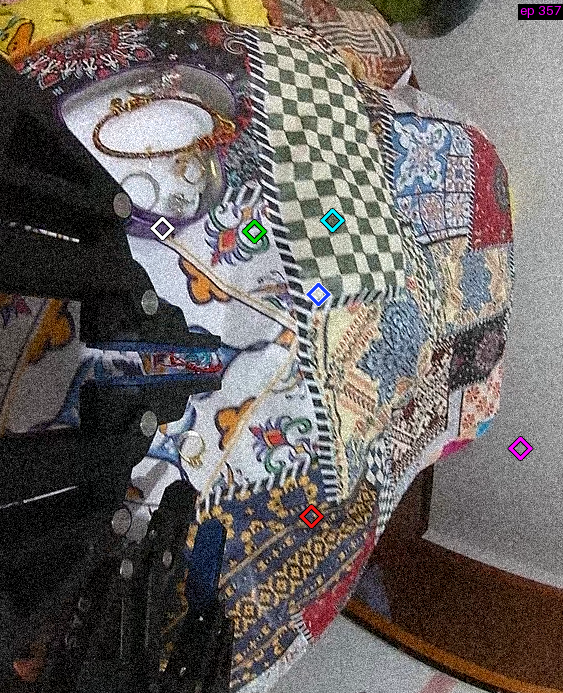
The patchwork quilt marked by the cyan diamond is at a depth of 8 inches.
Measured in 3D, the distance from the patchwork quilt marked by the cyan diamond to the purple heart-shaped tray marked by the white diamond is 5 inches.
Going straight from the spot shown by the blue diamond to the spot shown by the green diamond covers 2 inches.
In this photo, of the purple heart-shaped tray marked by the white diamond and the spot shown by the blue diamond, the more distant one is the spot shown by the blue diamond.
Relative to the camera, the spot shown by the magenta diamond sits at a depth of 47 inches.
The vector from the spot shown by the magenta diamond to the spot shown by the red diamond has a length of 62 inches.
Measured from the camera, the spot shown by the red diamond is 9 inches away.
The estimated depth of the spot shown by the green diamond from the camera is 8 inches.
